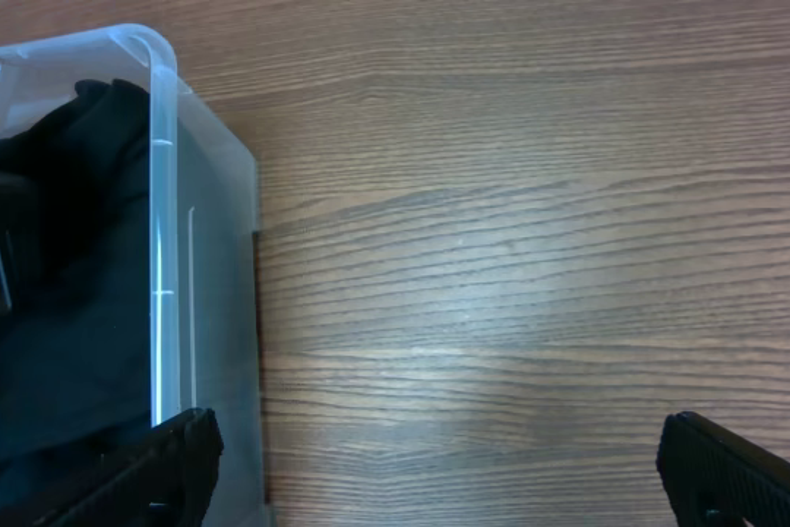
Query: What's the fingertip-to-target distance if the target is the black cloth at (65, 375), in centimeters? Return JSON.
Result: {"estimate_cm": 33.9}
